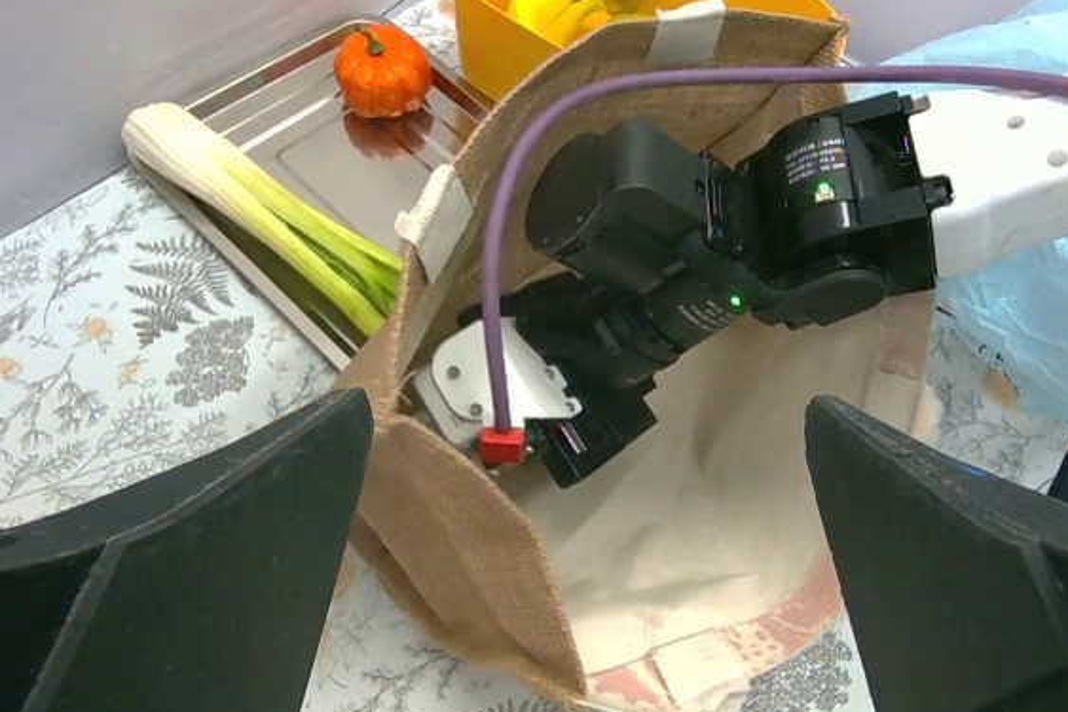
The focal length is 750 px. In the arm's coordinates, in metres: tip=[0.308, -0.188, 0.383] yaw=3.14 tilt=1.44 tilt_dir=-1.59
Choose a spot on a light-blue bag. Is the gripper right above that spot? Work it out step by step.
Light-blue bag: at (1059, 312)
Going straight down, the gripper lands at: (521, 595)
Error right in the image: about 0.304 m
Error up in the image: about 0.170 m
Image right, in the arm's axes = (cos(yaw), sin(yaw)) = (cos(3.14), sin(3.14)) = (-1.000, 0.002)
Image up, in the arm's axes = (-sin(yaw), cos(yaw)) = (-0.002, -1.000)
Move = error right * image right + error up * image up = 0.304 * (-1.000, 0.002) + 0.170 * (-0.002, -1.000) = (-0.304, -0.169) m
New position = tip + move = (0.308, -0.188) + (-0.304, -0.169) = (0.004, -0.357) m
Distance to move = sqrt((-0.304)^2 + (-0.169)^2) = 0.348 m
Lined up (within 0.02 m)? 0.348 >= 0.02, so no
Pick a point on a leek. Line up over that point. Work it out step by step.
Leek: at (348, 266)
Going straight down, the gripper lands at: (521, 595)
Error right in the image: about -0.128 m
Error up in the image: about 0.252 m
Image right, in the arm's axes = (cos(yaw), sin(yaw)) = (cos(3.14), sin(3.14)) = (-1.000, 0.002)
Image up, in the arm's axes = (-sin(yaw), cos(yaw)) = (-0.002, -1.000)
Move = error right * image right + error up * image up = -0.128 * (-1.000, 0.002) + 0.252 * (-0.002, -1.000) = (0.127, -0.252) m
New position = tip + move = (0.308, -0.188) + (0.127, -0.252) = (0.435, -0.440) m
Distance to move = sqrt(0.127^2 + (-0.252)^2) = 0.282 m
Lined up already (within 0.02 m)? 0.282 >= 0.02, so no
